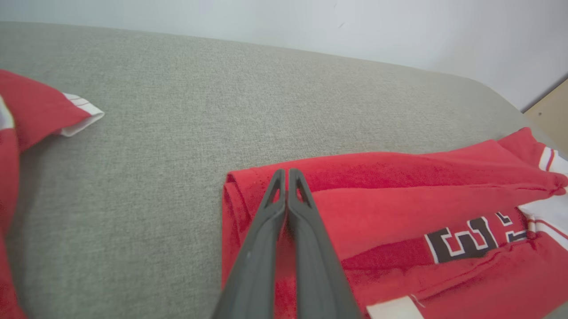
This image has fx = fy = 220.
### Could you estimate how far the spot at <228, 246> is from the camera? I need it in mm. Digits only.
111

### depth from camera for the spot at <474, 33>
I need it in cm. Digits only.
59.9

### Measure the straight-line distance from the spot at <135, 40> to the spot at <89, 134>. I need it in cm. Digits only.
14.4

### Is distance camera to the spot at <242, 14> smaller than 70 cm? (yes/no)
yes

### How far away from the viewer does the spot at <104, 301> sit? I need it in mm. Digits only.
90

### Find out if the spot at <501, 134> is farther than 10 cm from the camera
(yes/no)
yes

